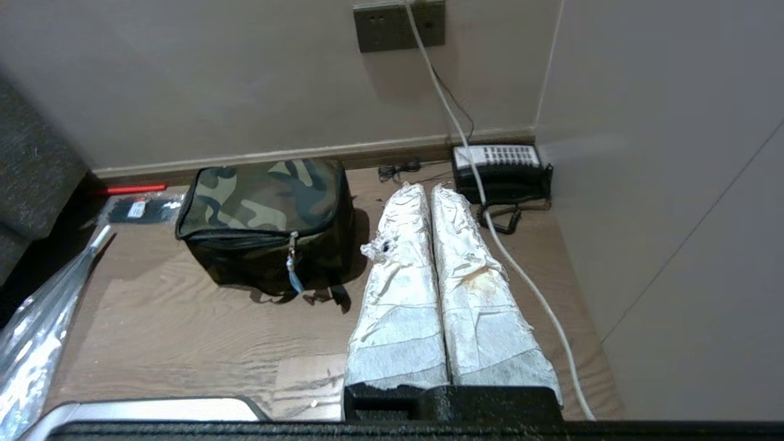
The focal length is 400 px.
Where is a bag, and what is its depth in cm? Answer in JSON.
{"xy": [263, 196], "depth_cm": 76.4}
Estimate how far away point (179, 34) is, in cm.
75.9
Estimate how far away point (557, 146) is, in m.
0.832
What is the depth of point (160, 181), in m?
1.052
